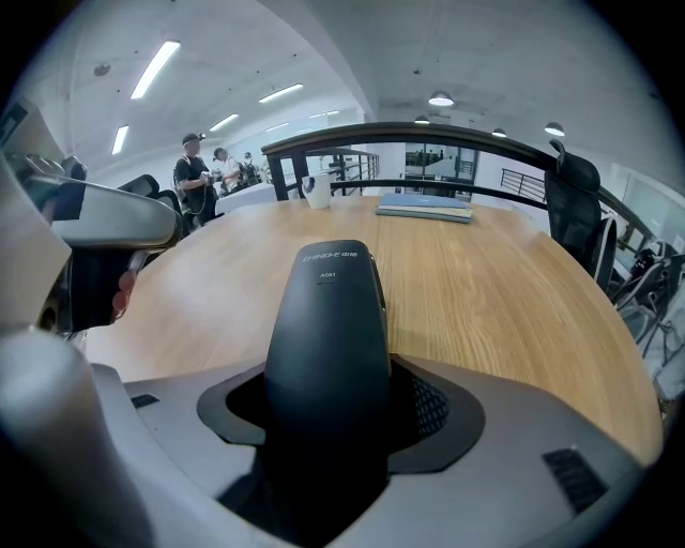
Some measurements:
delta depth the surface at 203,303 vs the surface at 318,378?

4.6 inches

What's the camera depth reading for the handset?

3.3 inches

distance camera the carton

I can't see the carton here.

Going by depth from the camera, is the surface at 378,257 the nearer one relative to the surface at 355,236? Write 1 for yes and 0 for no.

1

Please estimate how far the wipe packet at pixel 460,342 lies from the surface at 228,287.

I can't see the wipe packet here.

